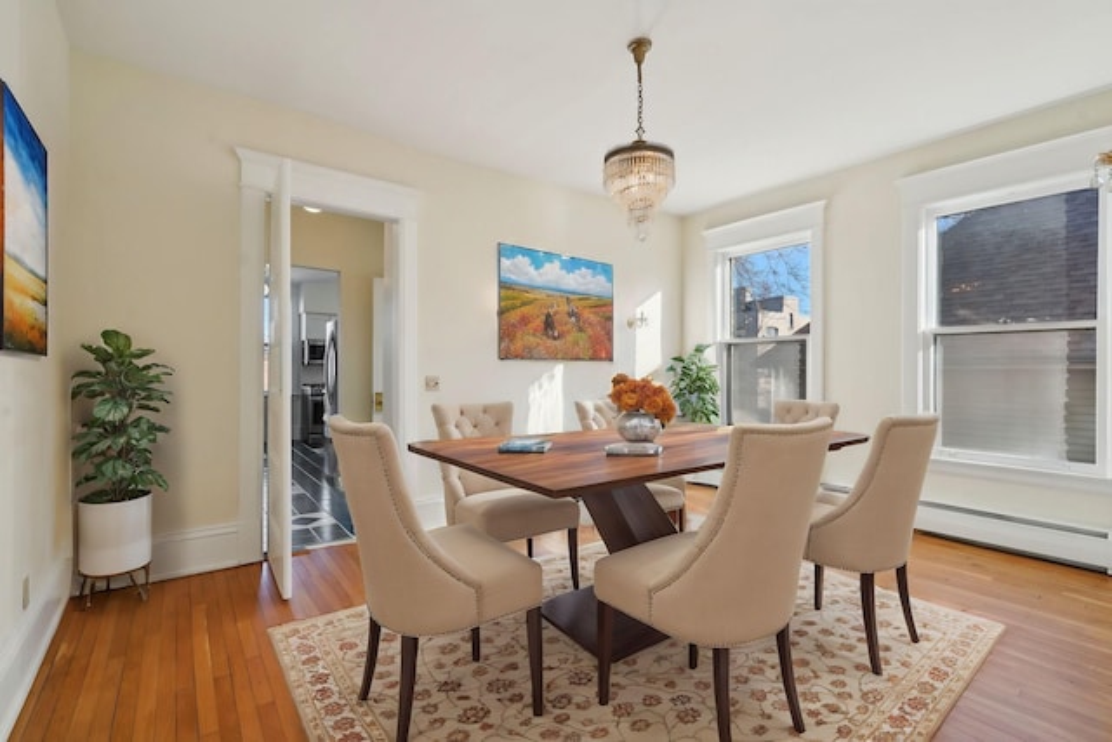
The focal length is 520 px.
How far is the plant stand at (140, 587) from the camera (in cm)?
269.1
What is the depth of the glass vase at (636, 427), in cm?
232.6
